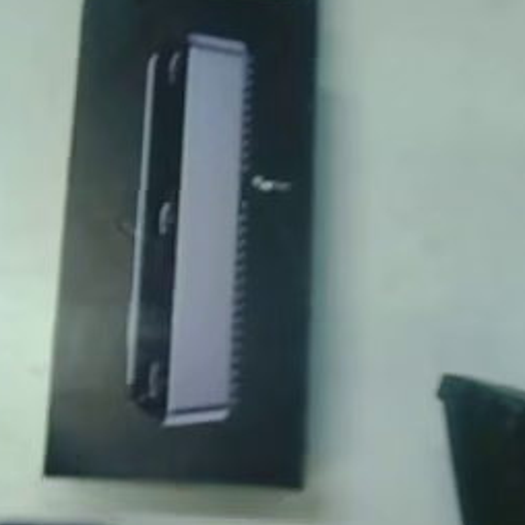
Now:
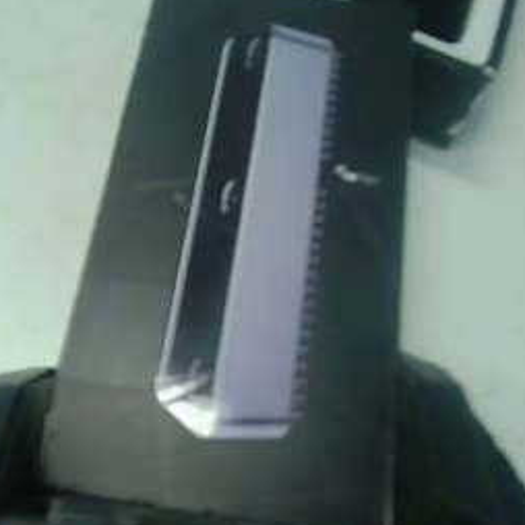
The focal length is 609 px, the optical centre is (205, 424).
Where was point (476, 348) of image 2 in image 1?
[365, 244]
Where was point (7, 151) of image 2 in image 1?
out of view
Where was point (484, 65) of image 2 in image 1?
out of view
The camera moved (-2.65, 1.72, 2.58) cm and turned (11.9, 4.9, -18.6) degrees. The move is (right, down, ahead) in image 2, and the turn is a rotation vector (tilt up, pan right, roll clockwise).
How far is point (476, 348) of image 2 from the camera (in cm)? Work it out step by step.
In image 1: (365, 244)
Lens distortion: small
Corrected for the turn = (365, 244) rotated by (-11.9, -4.9, 18.6) degrees = (334, 424)
Shift in x = 334 - 476 = -142 px
Pixels from centre = 334 - 205 = 129 px
Depth = (focal length × move right - pixels from centre × move ahead) / shift = (609 × (-2.65) - 129 × 2.58) / (-142) = (-1613.85 - 332.82) / (-142) = -1946.67 / (-142) = 13.7 cm
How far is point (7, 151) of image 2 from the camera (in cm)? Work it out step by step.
In image 1: out of view, so can't triangulate
Depth by eye ≈ 13.6 cm
